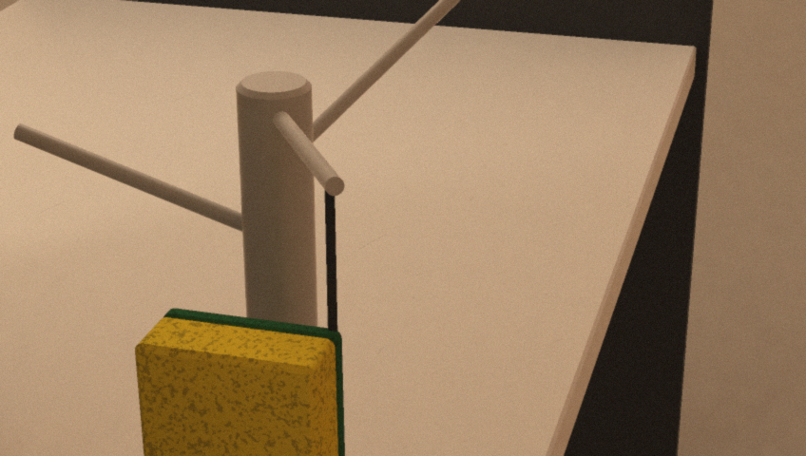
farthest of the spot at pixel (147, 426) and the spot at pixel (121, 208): the spot at pixel (121, 208)
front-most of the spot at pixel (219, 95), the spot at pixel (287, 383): the spot at pixel (287, 383)
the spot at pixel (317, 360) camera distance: 51.3 cm
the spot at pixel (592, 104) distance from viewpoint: 132.2 cm
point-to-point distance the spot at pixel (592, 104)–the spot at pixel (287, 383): 84.6 cm
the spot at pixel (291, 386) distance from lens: 51.1 cm
